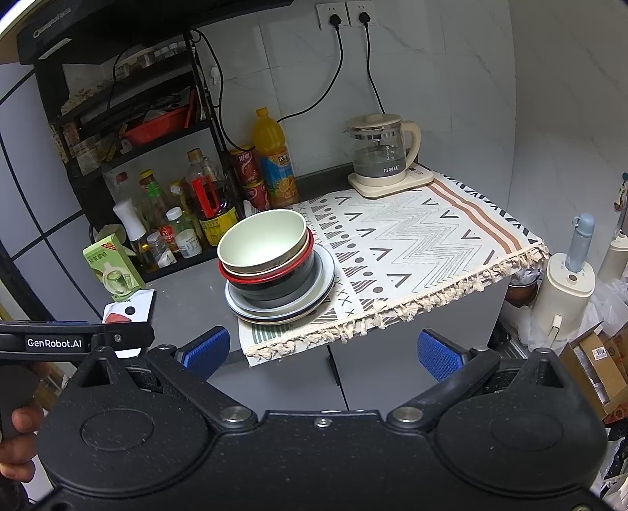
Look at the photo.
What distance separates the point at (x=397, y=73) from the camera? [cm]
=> about 75.0 cm
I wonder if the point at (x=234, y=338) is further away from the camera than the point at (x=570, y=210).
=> no
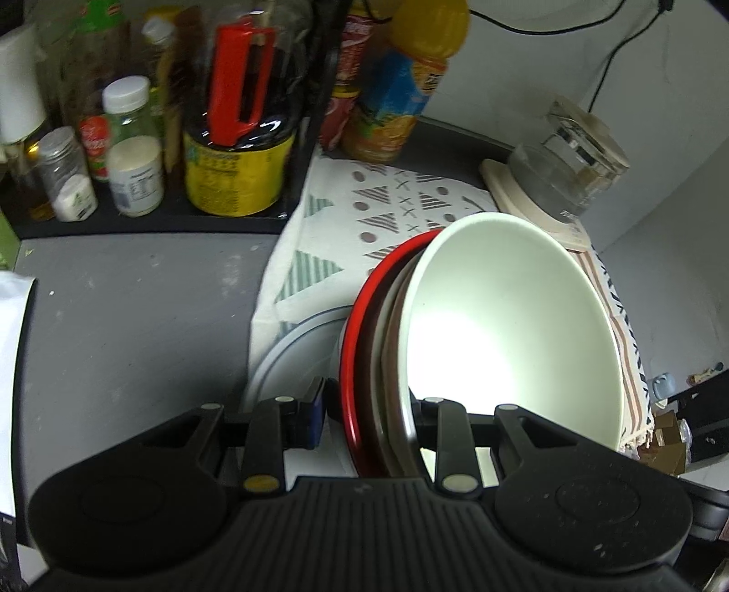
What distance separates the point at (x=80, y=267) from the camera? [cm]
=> about 23.9 cm
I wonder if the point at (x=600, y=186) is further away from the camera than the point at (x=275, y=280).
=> yes
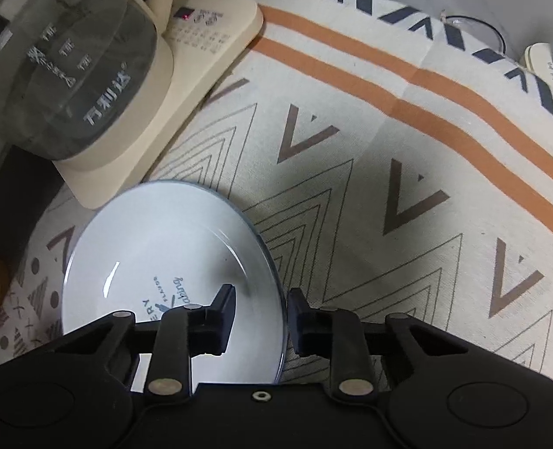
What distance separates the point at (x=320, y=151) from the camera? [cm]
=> about 20.5 cm
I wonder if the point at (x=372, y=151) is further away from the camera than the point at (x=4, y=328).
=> no
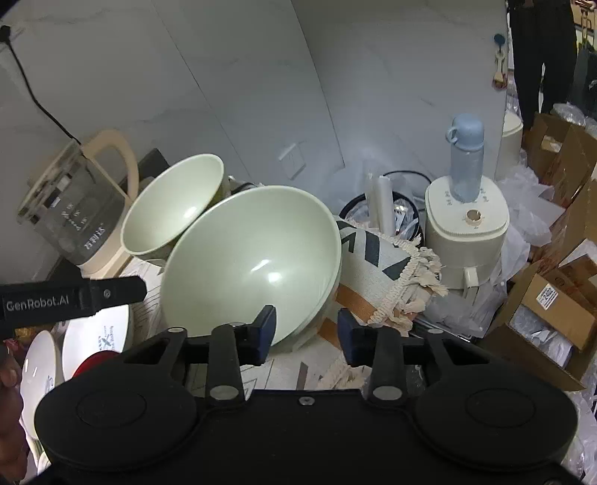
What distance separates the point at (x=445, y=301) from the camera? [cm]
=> about 59.2 cm
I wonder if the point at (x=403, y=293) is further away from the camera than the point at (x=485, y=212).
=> no
